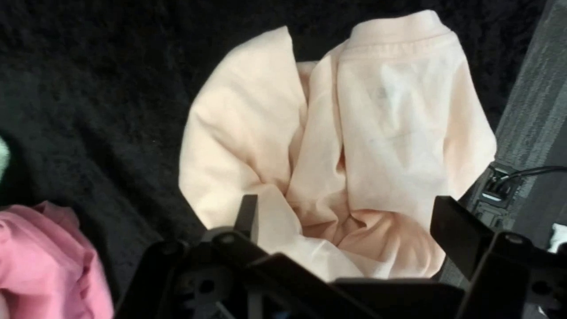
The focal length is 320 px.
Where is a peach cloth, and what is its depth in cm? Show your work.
Location: (349, 135)
Edges: (180, 172), (494, 136)
Size in the image = √((494 - 180)² + (172 - 136)²) = 316 px
True size ≈ 23.2 cm
Depth = focal length × true size / size in the image = 320 × 23.2 / 316 = 23.5 cm
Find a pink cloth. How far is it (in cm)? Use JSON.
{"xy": [54, 288], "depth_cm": 22.9}
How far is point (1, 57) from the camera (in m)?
0.24
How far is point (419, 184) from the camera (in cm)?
21.6
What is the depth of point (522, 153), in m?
1.22
